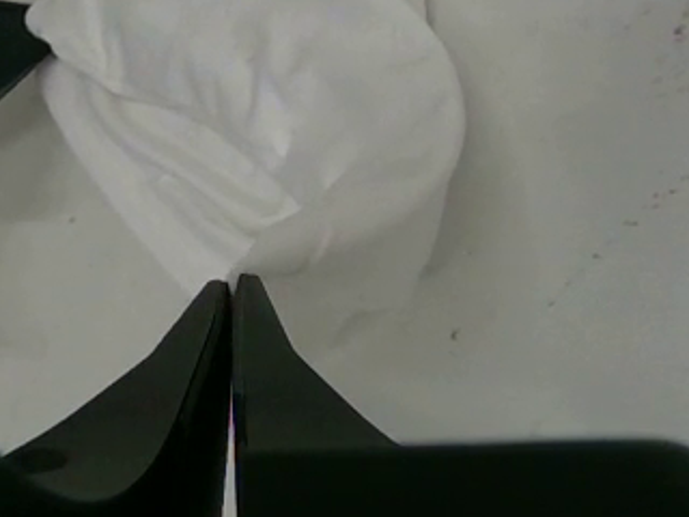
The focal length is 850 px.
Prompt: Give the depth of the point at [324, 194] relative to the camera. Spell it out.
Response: two hundred fifty-four millimetres

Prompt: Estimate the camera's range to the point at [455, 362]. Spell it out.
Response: two hundred forty-four millimetres

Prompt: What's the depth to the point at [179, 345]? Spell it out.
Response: one hundred eleven millimetres

